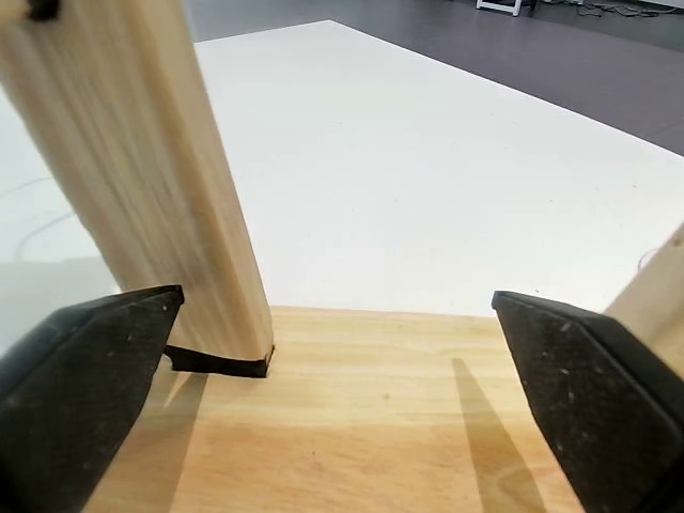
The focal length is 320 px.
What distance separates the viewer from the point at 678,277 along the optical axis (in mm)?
91

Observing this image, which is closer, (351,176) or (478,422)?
(478,422)

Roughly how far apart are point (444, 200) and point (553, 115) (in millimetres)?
183

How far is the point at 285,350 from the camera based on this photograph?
0.427 feet

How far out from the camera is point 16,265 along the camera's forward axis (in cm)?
18.7

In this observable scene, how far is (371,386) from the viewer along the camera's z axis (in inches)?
4.71

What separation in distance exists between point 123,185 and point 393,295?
0.412ft

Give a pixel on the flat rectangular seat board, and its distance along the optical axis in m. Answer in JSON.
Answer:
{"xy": [375, 426], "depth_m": 0.110}

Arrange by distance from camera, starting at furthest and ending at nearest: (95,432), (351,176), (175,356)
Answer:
(351,176) > (175,356) > (95,432)

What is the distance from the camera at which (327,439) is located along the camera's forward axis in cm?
10.7

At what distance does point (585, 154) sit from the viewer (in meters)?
0.26

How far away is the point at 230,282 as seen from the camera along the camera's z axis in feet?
0.33

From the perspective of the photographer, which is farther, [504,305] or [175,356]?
[175,356]

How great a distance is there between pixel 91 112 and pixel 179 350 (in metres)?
0.08

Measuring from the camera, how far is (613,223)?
205 mm

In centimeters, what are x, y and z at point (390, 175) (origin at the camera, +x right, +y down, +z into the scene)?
(3.9, -7.7, 25.1)

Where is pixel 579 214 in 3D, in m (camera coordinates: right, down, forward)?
(0.156, -0.040, 0.212)

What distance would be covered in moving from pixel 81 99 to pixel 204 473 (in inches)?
4.10
